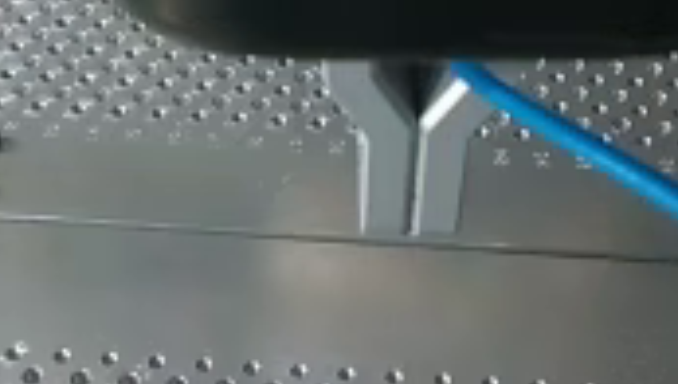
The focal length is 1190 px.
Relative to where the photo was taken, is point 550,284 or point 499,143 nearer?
point 550,284

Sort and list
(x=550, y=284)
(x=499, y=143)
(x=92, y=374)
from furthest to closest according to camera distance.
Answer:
(x=499, y=143) → (x=550, y=284) → (x=92, y=374)

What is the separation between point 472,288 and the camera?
529 mm

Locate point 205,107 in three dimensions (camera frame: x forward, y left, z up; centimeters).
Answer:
(59.1, 6.6, 4.2)

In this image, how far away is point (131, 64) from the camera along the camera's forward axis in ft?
1.992

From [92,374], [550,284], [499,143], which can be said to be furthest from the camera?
[499,143]

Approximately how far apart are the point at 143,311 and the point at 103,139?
0.334ft

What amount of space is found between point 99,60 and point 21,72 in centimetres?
4.0

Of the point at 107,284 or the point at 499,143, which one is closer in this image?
the point at 107,284

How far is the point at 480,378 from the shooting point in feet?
1.644

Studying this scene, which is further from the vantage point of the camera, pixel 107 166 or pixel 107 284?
pixel 107 166

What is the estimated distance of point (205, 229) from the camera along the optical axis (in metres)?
0.544

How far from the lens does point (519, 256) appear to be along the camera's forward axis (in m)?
0.541

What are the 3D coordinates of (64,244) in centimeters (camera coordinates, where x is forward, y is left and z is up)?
(53.7, 12.4, -2.4)

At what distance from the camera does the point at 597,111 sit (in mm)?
597

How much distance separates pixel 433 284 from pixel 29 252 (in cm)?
18.1

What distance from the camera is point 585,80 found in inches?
24.01

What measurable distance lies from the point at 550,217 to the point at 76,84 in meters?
0.244

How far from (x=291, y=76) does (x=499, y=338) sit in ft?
0.588

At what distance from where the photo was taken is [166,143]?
1.889 feet

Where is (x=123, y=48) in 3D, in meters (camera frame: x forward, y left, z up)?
(0.614, 0.112, 0.074)

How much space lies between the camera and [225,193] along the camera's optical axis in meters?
0.557

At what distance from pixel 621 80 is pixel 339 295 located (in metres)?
0.197
